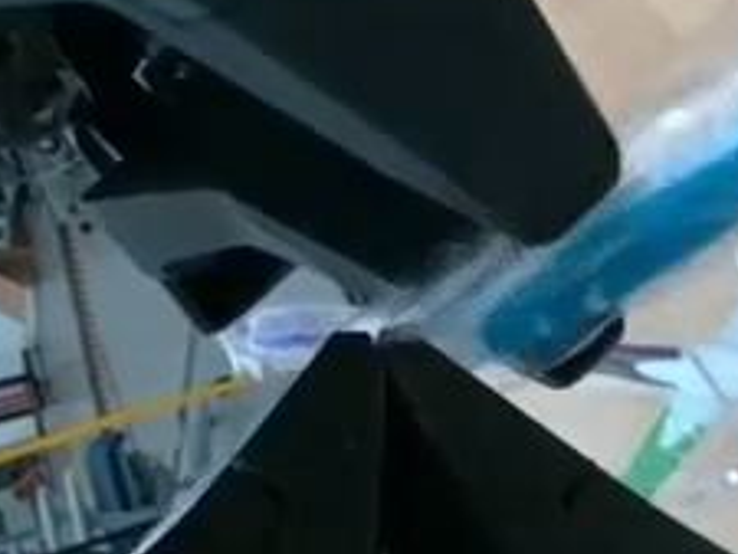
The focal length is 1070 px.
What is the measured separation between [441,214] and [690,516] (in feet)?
1.05

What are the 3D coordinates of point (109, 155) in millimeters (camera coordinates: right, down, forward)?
(-38, -18, 153)

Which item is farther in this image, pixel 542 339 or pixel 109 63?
pixel 109 63

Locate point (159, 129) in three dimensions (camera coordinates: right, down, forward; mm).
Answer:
(-30, -21, 150)

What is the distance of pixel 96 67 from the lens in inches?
6.02

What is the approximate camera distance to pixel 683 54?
1.159 ft

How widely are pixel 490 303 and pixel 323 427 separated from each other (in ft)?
0.12

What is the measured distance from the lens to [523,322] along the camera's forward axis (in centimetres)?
11.2

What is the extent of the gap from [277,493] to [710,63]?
30.7 cm

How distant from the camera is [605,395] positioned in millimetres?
435

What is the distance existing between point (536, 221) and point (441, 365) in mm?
18

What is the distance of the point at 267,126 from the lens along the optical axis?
0.14 m

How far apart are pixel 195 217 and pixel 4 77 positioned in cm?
3.2

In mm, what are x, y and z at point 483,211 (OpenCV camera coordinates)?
(9, -6, 88)

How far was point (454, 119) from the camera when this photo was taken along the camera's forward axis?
0.09 meters

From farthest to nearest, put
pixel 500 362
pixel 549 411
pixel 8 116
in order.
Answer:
pixel 549 411 > pixel 8 116 > pixel 500 362

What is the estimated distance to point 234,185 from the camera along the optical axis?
0.14m

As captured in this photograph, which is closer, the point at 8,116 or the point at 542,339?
the point at 542,339

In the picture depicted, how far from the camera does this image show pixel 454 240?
123 millimetres

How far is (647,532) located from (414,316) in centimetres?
5.3

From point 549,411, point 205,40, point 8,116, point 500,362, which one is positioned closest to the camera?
point 205,40

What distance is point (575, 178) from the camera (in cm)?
8.9
